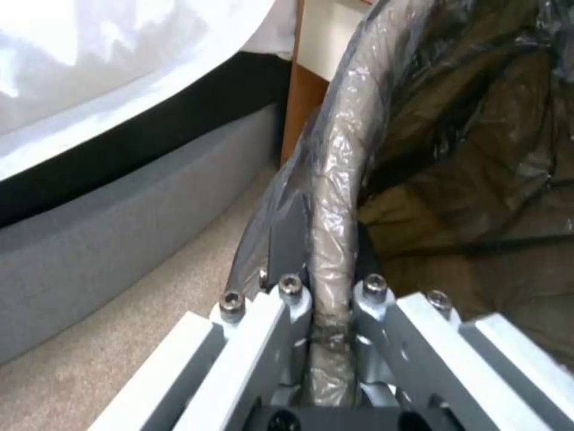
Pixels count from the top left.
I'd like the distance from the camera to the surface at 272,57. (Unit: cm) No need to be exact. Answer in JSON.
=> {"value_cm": 66}
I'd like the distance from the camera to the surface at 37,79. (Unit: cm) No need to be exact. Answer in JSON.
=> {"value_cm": 32}
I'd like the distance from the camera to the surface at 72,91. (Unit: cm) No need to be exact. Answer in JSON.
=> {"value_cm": 34}
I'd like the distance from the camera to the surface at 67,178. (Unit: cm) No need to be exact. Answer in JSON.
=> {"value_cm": 42}
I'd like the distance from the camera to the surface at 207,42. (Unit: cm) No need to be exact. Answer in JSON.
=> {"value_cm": 44}
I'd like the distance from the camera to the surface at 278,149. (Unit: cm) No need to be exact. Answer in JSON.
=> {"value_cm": 86}
